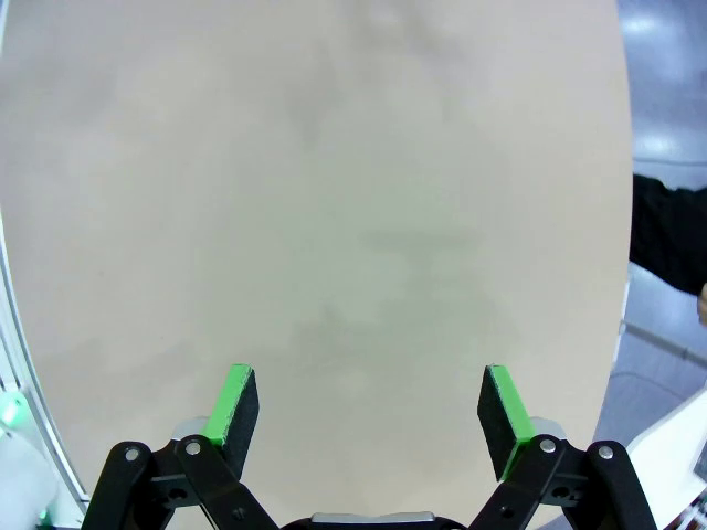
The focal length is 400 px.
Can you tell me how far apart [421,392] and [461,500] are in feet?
0.579

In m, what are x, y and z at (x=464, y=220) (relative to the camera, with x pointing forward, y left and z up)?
(0.313, -0.088, 0.044)

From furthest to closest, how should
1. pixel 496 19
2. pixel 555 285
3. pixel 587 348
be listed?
1. pixel 587 348
2. pixel 555 285
3. pixel 496 19

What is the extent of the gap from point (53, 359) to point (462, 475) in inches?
16.06

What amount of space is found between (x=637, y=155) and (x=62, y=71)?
2078mm

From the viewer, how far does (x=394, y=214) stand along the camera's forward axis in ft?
0.971

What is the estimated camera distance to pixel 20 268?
0.224 meters

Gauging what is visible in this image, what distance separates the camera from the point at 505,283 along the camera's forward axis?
340 millimetres

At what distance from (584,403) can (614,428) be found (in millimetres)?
2134

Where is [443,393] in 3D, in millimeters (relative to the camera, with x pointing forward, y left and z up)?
(348, -80, -108)

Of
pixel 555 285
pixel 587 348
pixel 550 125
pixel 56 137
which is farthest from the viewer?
pixel 587 348

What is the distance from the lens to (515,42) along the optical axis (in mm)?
290

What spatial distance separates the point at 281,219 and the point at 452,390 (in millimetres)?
216

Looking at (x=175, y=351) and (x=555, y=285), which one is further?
(x=555, y=285)

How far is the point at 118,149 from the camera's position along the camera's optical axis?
23.0 cm

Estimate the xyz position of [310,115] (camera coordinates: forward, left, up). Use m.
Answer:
(0.262, 0.031, 0.111)

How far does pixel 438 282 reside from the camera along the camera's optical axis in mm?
319

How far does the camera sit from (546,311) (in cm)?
36.2

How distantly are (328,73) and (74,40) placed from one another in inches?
7.62

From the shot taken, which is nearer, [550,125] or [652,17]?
[550,125]

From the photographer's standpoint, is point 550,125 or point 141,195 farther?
point 550,125

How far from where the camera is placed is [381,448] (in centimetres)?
34.4

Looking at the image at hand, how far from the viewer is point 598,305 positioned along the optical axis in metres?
0.386
